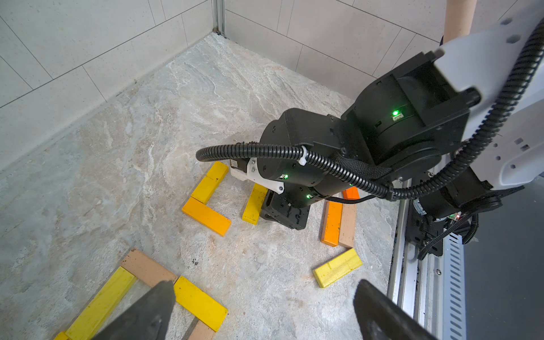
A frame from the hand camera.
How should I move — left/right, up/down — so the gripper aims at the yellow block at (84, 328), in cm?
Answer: left 24.1, then down 19.5
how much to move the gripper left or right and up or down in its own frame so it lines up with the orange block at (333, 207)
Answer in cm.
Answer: right 14.2, then down 13.8
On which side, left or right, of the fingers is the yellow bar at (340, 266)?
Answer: right
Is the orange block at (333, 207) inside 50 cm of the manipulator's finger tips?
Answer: Yes
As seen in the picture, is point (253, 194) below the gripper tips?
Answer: No
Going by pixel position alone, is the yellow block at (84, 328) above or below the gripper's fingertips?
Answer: Below
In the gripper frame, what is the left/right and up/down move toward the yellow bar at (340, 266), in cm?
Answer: right 13.7, then down 19.6
